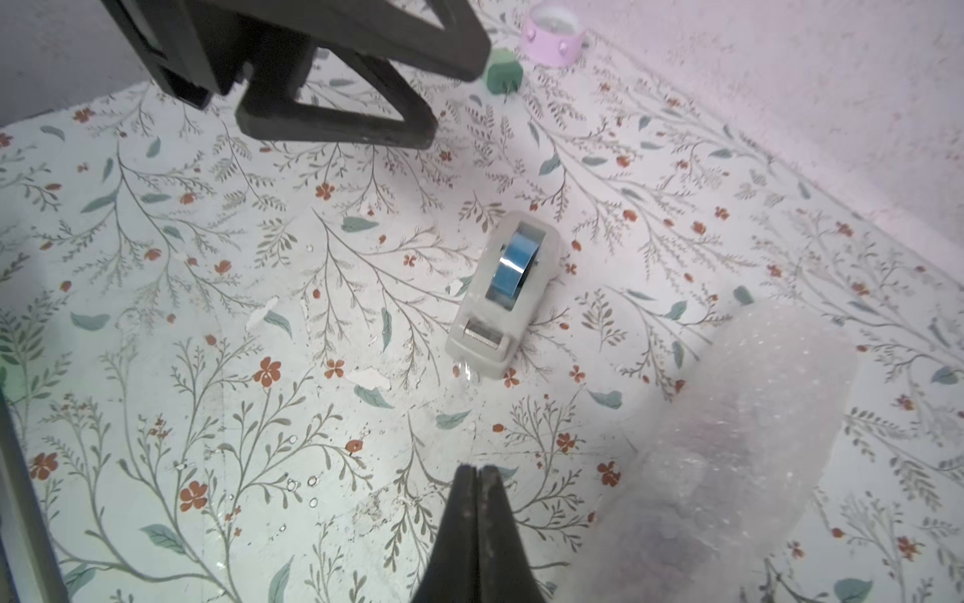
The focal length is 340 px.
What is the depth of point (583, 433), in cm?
25.1
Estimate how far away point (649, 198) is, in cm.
36.5
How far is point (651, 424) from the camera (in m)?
0.26
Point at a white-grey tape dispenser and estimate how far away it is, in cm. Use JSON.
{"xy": [517, 269], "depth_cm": 24.0}
